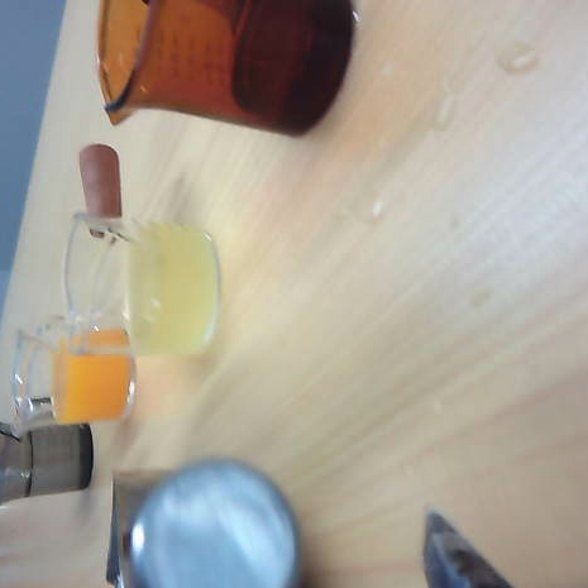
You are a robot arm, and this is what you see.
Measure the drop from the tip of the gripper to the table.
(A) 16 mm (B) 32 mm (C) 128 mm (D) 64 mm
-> D
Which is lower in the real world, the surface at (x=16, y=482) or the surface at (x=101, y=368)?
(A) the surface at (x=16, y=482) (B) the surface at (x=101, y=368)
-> B
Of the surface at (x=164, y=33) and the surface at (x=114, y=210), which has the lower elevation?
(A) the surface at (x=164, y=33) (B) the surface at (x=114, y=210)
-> B
